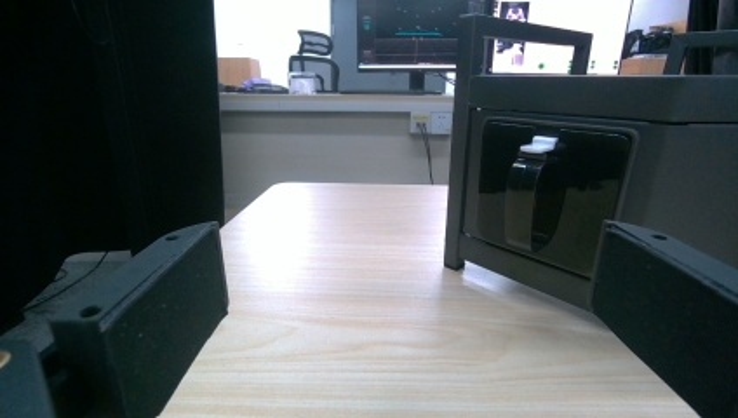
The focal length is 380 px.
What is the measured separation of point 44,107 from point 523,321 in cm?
141.1

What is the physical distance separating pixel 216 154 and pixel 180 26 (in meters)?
0.41

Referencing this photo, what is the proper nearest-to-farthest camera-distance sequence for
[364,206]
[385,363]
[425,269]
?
1. [385,363]
2. [425,269]
3. [364,206]

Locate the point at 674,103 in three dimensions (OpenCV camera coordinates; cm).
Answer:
(11.1, -3.8, 13.6)

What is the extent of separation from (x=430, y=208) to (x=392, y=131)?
1.29 m

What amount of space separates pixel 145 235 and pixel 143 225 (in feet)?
0.12

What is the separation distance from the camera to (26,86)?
104.3cm

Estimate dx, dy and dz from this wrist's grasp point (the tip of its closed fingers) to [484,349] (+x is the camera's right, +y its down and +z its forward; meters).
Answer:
(0.041, 0.054, 0.051)

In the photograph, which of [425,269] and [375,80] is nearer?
[425,269]

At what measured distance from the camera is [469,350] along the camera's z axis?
0.16 meters

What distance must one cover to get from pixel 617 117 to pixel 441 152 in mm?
1525

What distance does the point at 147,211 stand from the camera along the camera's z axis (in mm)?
1301

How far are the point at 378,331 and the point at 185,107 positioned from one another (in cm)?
124.9

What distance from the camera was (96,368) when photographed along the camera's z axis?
0.180 ft

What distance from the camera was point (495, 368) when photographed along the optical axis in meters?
0.15

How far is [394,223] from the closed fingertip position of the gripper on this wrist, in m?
0.21

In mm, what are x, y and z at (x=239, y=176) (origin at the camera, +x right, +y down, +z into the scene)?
(-573, -146, 1672)

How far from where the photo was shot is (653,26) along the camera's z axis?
2.14m

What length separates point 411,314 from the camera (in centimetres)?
19.1

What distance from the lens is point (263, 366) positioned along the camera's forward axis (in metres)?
0.15

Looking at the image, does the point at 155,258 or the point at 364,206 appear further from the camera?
the point at 364,206

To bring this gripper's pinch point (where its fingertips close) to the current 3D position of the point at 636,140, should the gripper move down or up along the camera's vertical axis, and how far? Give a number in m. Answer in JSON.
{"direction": "up", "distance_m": 0.034}

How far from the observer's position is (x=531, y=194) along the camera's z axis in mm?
158

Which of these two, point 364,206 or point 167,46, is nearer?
point 364,206

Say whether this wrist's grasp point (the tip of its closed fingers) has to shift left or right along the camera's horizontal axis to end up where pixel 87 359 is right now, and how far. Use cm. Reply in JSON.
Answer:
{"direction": "left", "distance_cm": 5.0}

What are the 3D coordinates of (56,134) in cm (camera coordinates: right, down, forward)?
(-94.2, -22.6, 113.2)

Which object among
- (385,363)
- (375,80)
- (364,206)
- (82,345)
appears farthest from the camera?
(375,80)
